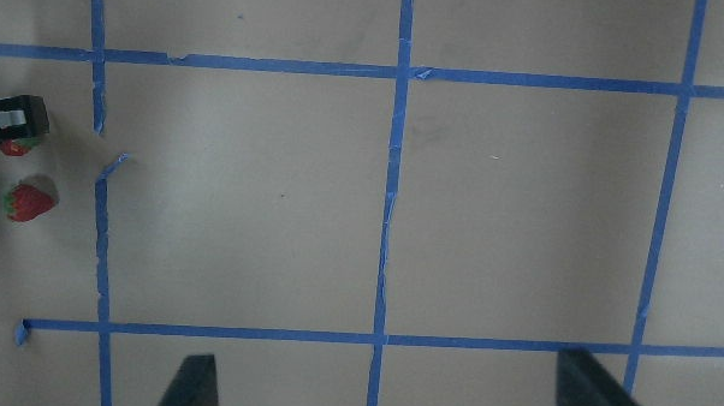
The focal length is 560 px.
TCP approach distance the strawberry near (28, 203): 10.9 inches
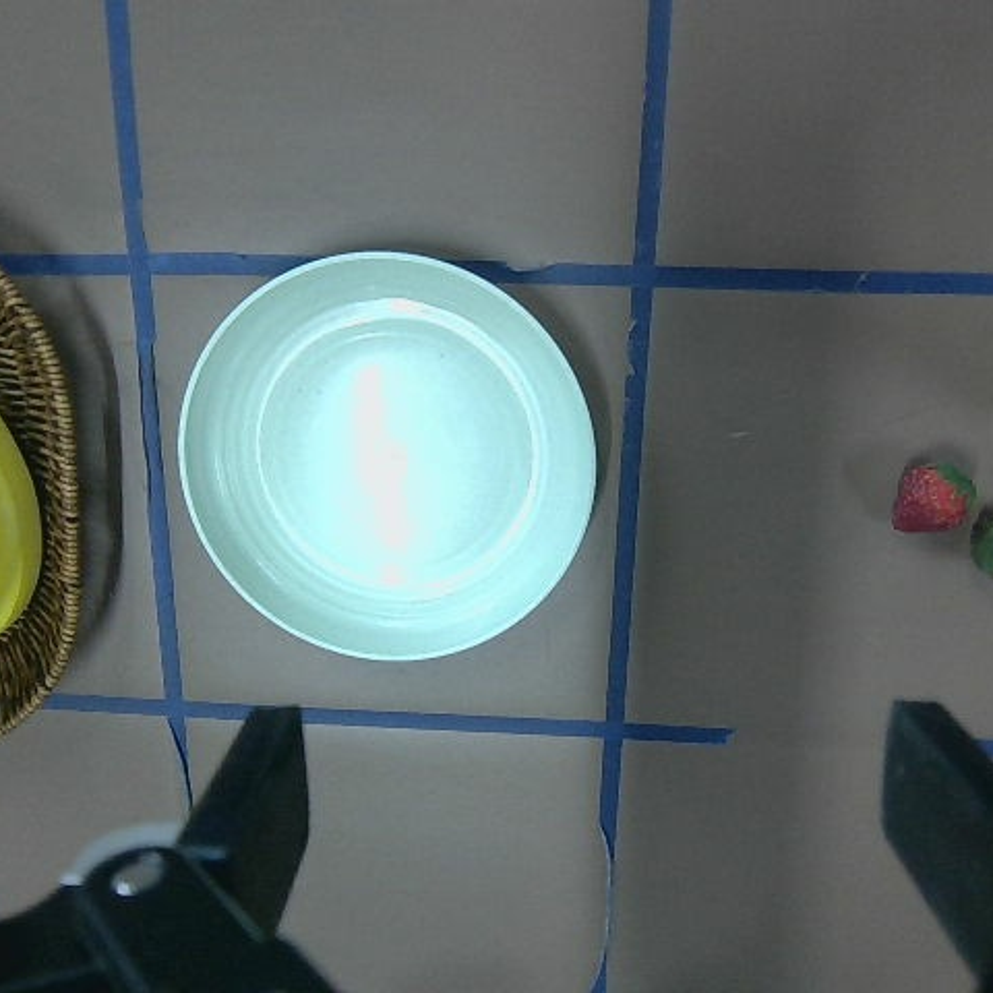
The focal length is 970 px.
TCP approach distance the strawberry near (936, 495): 11.3 inches
